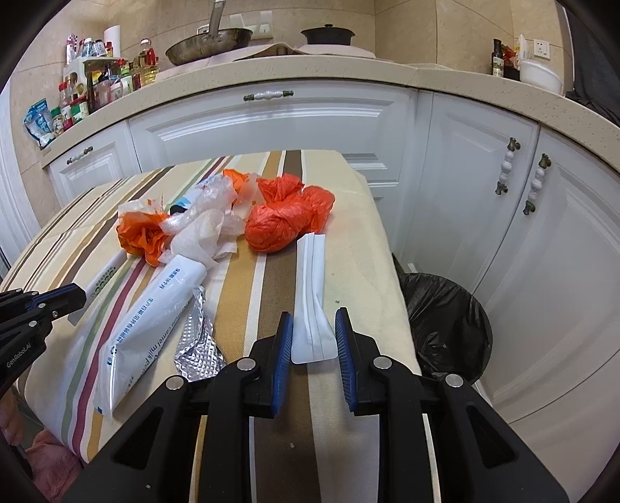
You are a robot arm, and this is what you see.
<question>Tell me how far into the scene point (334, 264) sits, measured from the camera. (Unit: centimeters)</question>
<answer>About 18.7 cm.</answer>
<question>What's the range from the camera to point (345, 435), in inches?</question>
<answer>Point (345, 435) sits about 3.7 in away.</answer>
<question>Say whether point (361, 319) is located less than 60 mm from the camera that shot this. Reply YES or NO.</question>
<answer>NO</answer>
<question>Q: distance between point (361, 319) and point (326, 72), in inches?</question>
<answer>~22.3 in</answer>
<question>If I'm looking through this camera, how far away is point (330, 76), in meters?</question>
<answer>That's 0.448 m.</answer>
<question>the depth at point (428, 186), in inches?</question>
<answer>It's roughly 24.0 in from the lens.</answer>
